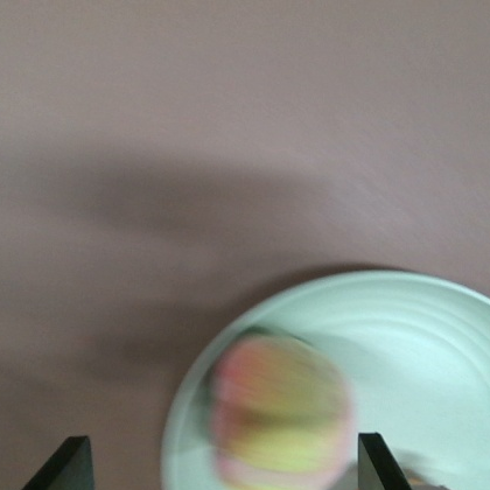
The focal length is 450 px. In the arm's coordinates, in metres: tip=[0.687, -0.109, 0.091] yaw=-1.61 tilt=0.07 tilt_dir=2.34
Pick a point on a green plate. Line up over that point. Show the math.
Green plate: pixel (471, 403)
Where the gripper would land: (238, 383)
Offset right in the picture ≈ 0.133 m
Offset up in the picture ≈ -0.029 m
Picture right, in the arm's axes = (cos(yaw), sin(yaw)) = (cos(-1.61), sin(-1.61)) = (-0.039, -0.999)
Picture up, in the arm's axes = (-sin(yaw), cos(yaw)) = (0.999, -0.039)
Move = offset right * picture right + offset up * picture up = 0.133 * (-0.039, -0.999) + (-0.029) * (0.999, -0.039) = (-0.034, -0.132) m
Target = tip + move = (0.687, -0.109) + (-0.034, -0.132) = (0.653, -0.241) m
Length of the move = sqrt((-0.034)^2 + (-0.132)^2) = 0.136 m
Lined up already (within 0.02 m)? 0.136 >= 0.02, so no
